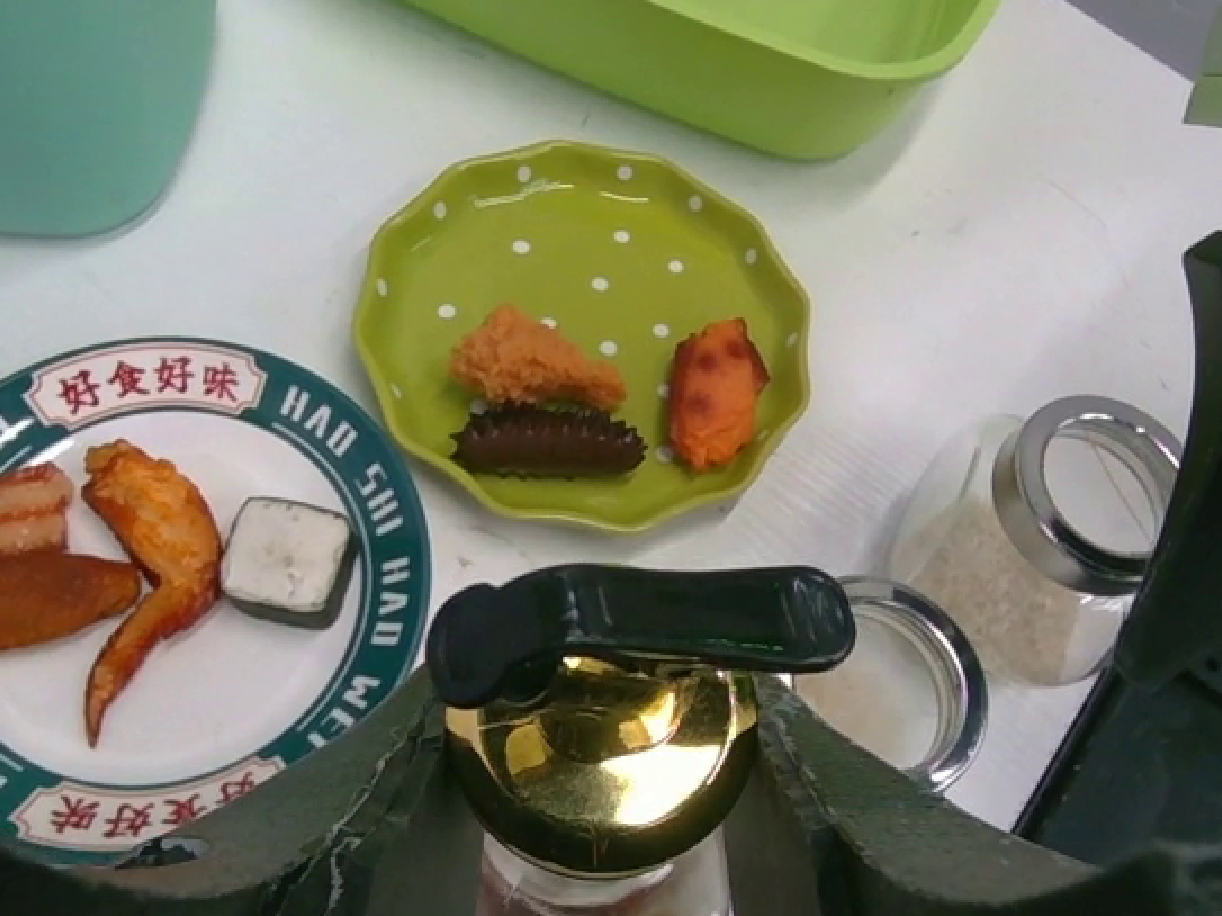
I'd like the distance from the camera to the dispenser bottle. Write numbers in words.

eleven centimetres

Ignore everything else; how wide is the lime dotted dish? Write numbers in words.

nineteen centimetres

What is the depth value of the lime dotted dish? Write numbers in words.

forty-three centimetres

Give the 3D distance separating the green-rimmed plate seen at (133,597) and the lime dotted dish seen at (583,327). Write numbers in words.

twenty-one centimetres

